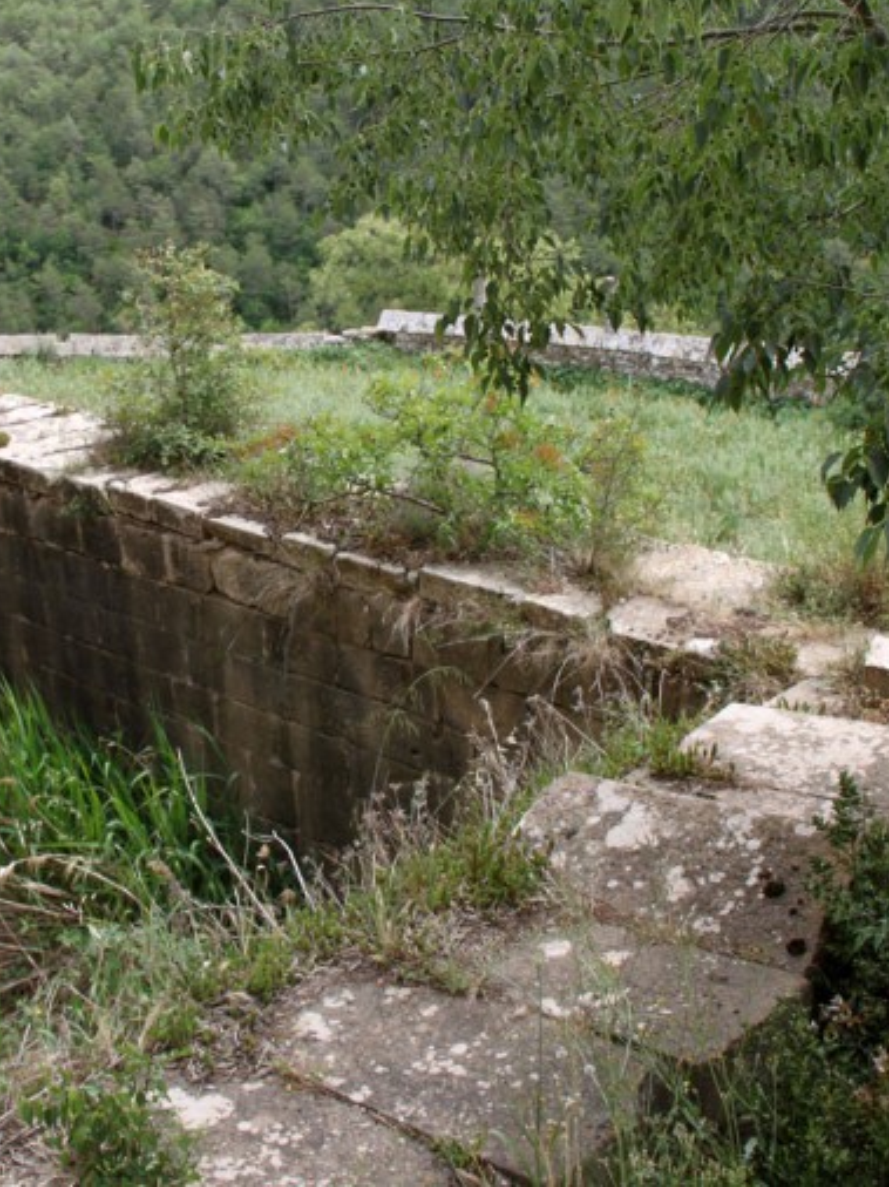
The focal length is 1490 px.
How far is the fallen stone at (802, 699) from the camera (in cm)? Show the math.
Edge pixels: (764, 703), (853, 715)
Physical size ≈ 26.0 cm
Size in the image = sqrt((853 - 764)^2 + (715 - 703)^2) = 90 px
Distance = focal length * physical size / size in the image = 1490 * 26.0 / 90 = 430.4 cm
